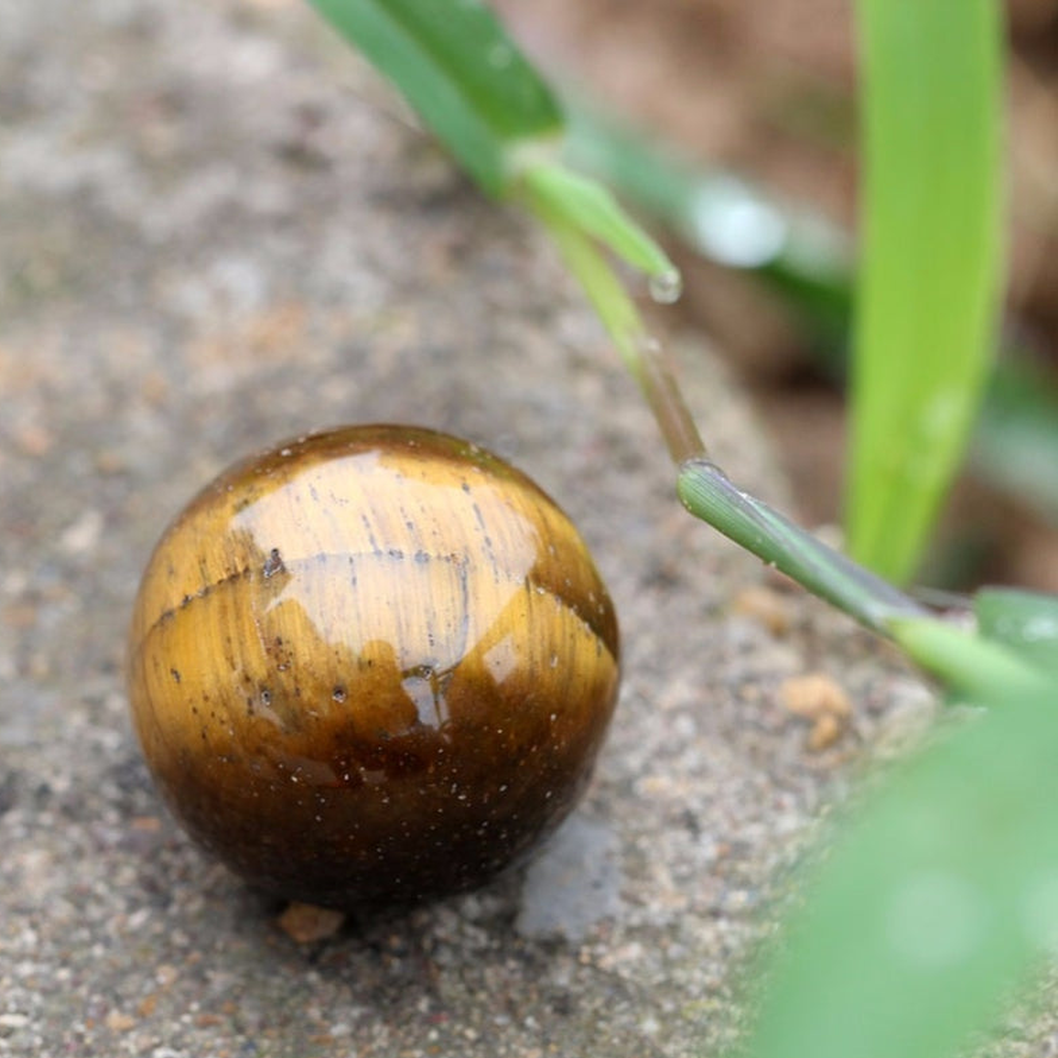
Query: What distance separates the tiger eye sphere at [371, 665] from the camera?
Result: I'd say 10 cm.
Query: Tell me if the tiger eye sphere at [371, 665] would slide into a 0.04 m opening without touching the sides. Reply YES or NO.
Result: YES
